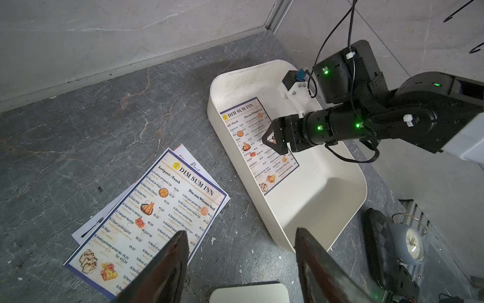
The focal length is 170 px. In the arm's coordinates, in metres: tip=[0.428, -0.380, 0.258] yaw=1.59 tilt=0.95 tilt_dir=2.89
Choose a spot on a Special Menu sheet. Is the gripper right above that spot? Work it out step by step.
Special Menu sheet: at (174, 201)
Where the gripper would land: (194, 231)
Error right in the picture ~ -0.040 m
Error up in the picture ~ 0.046 m
Picture right, in the arm's axes = (cos(yaw), sin(yaw)) = (cos(1.59), sin(1.59)) = (-0.019, 1.000)
Picture up, in the arm's axes = (-sin(yaw), cos(yaw)) = (-1.000, -0.019)
Move = error right * picture right + error up * picture up = -0.040 * (-0.019, 1.000) + 0.046 * (-1.000, -0.019) = (-0.045, -0.041) m
New position = tip + move = (0.428, -0.380) + (-0.045, -0.041) = (0.383, -0.421) m
Distance to move = sqrt((-0.045)**2 + (-0.041)**2) = 0.061 m
Lined up (within 0.02 m)? 0.061 >= 0.02, so no
